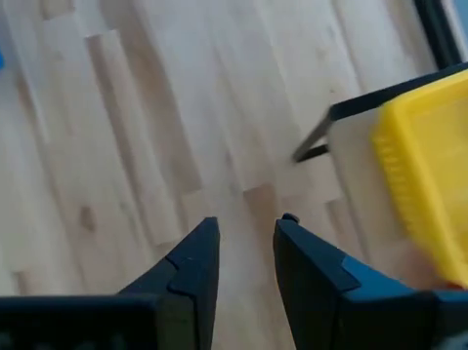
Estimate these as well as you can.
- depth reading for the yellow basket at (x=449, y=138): 240 millimeters
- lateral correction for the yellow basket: right: 167 millimeters
